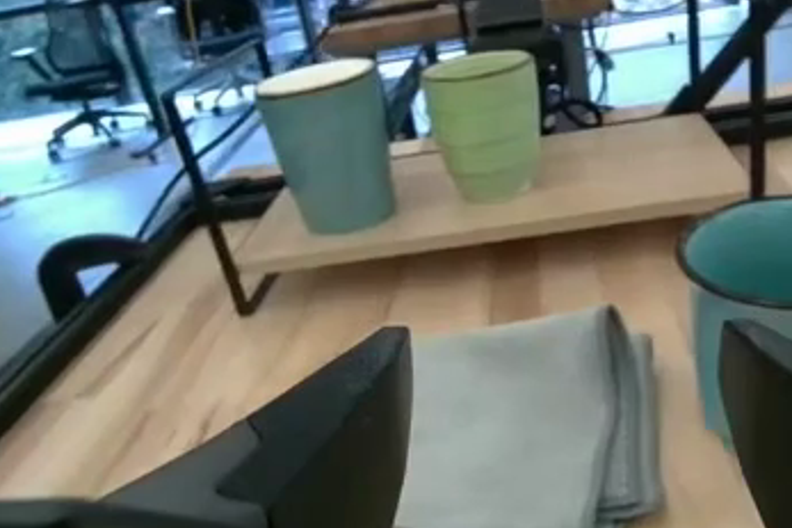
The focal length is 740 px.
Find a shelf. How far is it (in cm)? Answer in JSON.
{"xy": [624, 184], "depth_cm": 58.6}
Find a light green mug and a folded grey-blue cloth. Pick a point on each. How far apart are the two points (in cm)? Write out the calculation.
Light green mug: at (485, 122), depth ≈ 55.5 cm
Folded grey-blue cloth: at (532, 414), depth ≈ 39.0 cm
Offset in the image plane ≈ 17.9 cm
Depth offset = 55.5 - 39.0 = 16.5 cm
Distance = √(offset in the image plane² + depth offset²) = √(17.9² + 16.5²) = 24.3 cm
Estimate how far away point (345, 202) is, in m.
0.573
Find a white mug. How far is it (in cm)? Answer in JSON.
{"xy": [327, 147], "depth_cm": 55.0}
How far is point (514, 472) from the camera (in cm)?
35.6
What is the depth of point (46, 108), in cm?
470.4
